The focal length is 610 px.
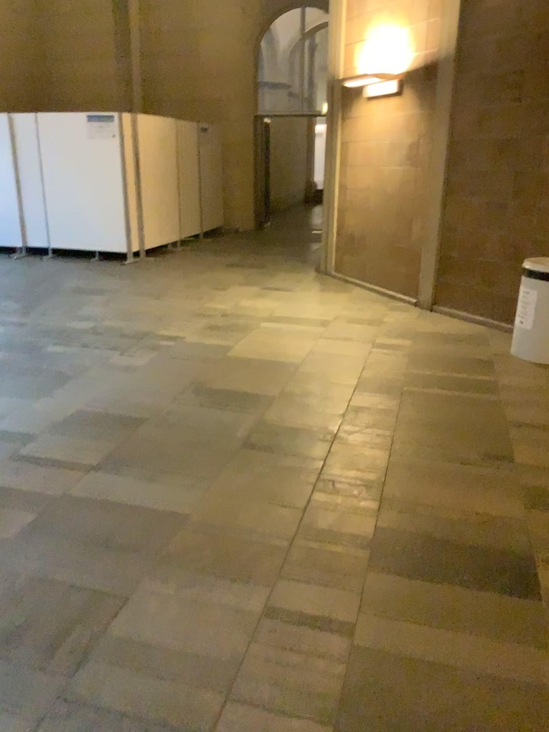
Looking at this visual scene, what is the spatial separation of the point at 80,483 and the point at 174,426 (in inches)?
27.8

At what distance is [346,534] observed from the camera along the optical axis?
242cm

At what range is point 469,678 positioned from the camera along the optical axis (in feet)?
5.78

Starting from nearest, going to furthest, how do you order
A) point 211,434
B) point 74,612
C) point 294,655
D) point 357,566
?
point 294,655
point 74,612
point 357,566
point 211,434

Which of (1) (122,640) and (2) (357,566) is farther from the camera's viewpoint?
(2) (357,566)

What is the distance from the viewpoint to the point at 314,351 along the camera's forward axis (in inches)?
182

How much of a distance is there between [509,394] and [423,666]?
95.4 inches

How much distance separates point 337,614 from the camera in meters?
1.99

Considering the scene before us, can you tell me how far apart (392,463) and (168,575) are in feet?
4.23

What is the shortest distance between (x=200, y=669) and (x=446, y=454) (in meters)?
1.77

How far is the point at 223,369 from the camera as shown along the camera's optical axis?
13.8 ft

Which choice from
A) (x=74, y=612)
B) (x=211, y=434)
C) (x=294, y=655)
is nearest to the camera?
(x=294, y=655)

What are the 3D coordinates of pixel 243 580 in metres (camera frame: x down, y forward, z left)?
(0.79, 2.14, 0.11)

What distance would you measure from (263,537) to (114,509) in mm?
654

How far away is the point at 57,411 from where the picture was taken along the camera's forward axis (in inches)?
137

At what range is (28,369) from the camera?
4125 millimetres

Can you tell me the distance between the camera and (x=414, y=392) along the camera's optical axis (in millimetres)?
3895

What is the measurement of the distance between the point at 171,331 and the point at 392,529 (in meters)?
2.98

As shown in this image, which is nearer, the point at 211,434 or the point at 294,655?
the point at 294,655

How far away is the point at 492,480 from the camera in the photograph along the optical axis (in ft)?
9.36

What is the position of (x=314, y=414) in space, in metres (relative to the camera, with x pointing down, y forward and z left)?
(0.33, 3.54, -0.24)

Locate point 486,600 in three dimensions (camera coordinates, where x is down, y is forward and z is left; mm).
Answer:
(824, 2064, -723)
